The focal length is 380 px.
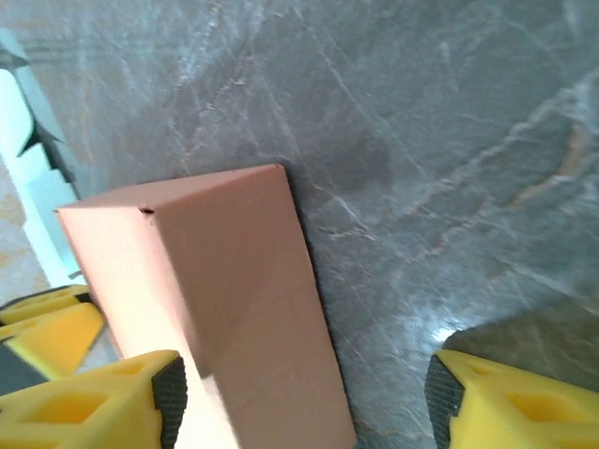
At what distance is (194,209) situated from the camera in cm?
9.3

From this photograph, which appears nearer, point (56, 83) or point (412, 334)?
point (412, 334)

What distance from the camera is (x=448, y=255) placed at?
8.1cm

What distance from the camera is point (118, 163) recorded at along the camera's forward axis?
0.759 ft

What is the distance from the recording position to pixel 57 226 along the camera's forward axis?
1.188ft

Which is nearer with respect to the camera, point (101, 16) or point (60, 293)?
point (101, 16)

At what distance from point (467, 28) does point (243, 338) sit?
0.287ft

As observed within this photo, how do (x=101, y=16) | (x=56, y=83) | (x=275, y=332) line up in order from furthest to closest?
(x=56, y=83) > (x=101, y=16) > (x=275, y=332)

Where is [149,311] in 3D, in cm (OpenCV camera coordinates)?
(-4.9, 2.8, 12.3)

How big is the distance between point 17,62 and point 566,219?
450 millimetres

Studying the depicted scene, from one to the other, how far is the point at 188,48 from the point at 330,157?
71mm

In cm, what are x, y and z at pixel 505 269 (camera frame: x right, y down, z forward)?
(4.0, 0.9, 7.2)

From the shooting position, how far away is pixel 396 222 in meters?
0.09

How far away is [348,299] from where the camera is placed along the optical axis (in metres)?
0.11

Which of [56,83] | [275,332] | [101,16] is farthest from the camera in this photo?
[56,83]

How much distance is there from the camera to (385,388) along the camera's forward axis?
11.3 cm

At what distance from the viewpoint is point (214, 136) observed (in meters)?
0.14

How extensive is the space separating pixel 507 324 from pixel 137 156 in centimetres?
18.8

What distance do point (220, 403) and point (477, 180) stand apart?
8.5 centimetres

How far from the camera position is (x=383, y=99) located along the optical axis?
0.260 ft

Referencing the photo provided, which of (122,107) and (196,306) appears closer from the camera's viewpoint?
(196,306)

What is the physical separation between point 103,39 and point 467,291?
195 mm

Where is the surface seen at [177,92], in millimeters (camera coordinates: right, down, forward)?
(-47, -51, 145)
